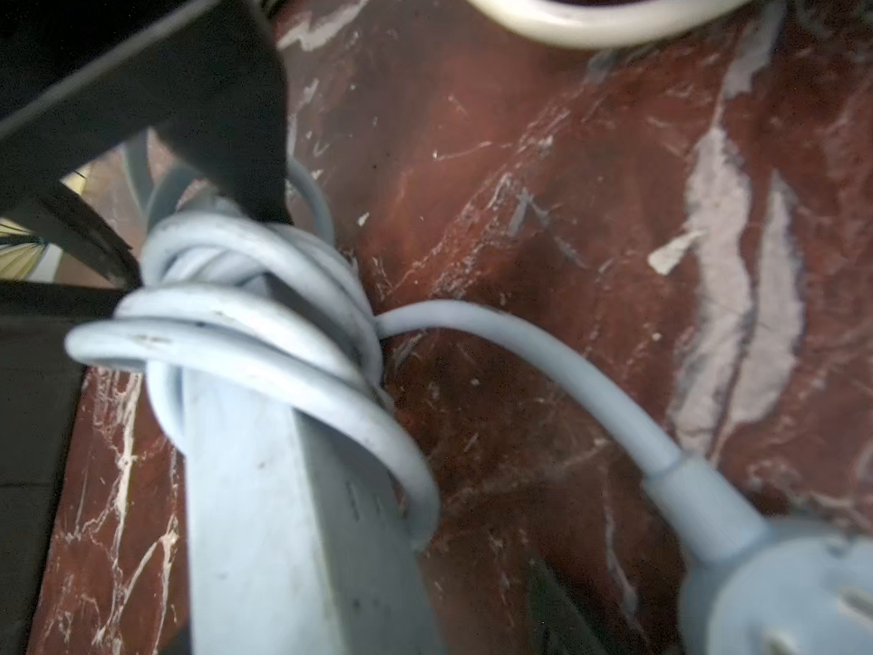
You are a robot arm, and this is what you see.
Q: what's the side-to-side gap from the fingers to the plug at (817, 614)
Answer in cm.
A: For the plug at (817, 614): 6.0 cm right.
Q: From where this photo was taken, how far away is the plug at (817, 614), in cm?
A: 5.7 cm.
